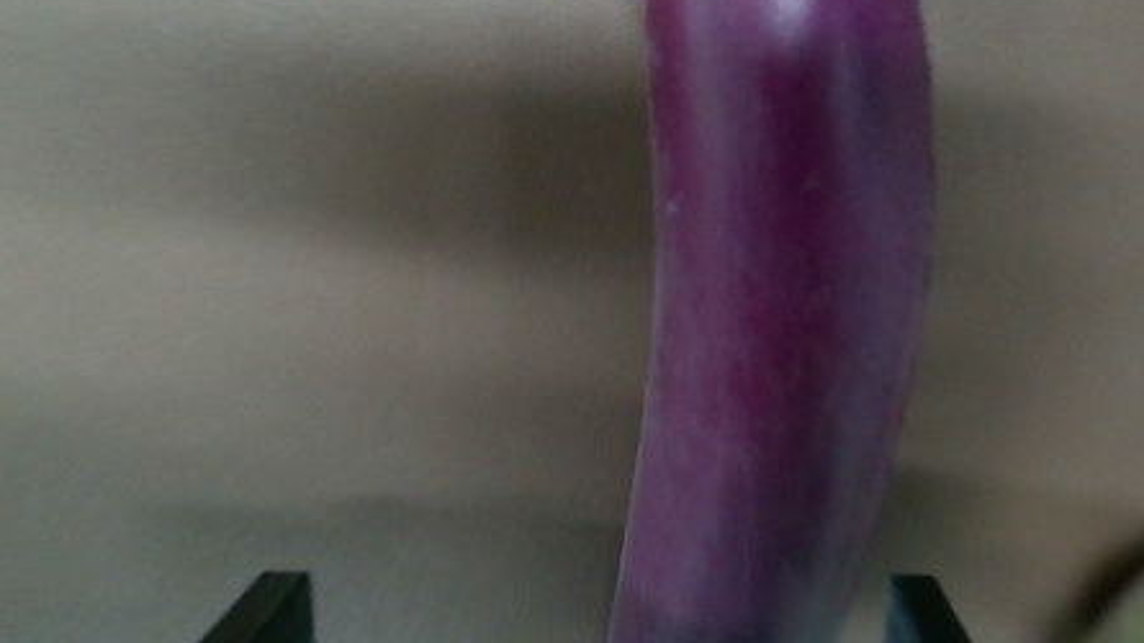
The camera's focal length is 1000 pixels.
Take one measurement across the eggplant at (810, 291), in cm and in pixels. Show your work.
Physical size ≈ 3.9 cm
Opposite edges: (656, 280), (920, 300)
Apparent size = √((920 - 656)² + (300 - 280)²) = 265 px
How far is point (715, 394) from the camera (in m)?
0.142
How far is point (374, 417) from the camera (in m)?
0.170
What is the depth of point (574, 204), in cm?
16.4
